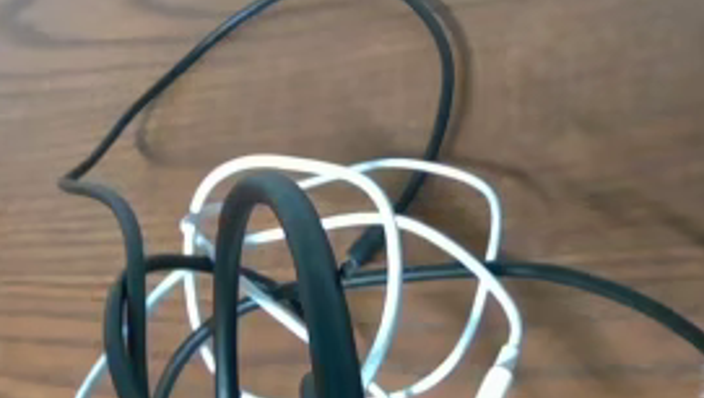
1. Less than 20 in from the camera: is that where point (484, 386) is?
Yep.
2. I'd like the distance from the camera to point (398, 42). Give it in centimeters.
34.8 cm.
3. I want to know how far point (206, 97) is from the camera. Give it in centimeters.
37.8 cm.
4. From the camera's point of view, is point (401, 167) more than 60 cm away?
Nope.
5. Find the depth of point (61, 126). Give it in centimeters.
41.0 cm.
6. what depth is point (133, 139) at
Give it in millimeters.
386 mm.
